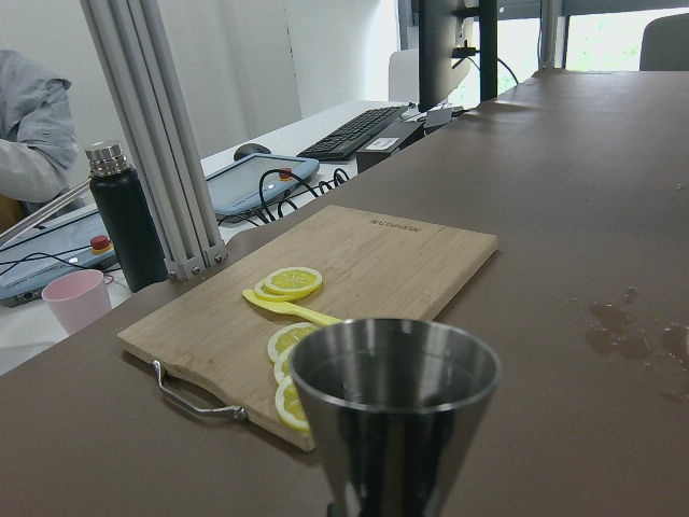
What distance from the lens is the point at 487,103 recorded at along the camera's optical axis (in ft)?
3.728

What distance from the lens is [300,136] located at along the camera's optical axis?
1.473 m

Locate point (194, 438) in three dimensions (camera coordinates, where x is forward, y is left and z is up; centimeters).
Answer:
(36.9, 11.1, -13.1)

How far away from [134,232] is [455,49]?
2.694 feet

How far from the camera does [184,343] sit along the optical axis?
444mm

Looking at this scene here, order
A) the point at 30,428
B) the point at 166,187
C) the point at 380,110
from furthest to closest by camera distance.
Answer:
1. the point at 380,110
2. the point at 166,187
3. the point at 30,428

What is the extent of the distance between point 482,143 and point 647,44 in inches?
58.04

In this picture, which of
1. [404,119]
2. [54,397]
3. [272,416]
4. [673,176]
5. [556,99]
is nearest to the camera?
[272,416]

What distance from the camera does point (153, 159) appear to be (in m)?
0.507

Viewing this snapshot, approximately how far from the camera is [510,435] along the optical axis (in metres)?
0.337

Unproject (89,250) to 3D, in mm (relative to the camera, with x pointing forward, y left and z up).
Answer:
(859, 438, 19)

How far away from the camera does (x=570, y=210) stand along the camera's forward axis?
622mm

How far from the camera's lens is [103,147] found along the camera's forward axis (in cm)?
68.7

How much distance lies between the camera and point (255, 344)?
0.432 metres

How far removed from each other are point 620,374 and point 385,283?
21.3 centimetres

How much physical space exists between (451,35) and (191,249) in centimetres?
82.1

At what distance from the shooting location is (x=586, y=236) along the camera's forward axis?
56.1 cm

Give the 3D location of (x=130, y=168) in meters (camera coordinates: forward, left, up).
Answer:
(0.718, 0.307, 0.133)

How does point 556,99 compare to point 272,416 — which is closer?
point 272,416

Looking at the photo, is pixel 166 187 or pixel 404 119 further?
pixel 404 119

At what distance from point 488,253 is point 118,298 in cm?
55.3

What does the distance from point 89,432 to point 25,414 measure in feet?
0.237

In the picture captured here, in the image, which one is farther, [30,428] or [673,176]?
[673,176]
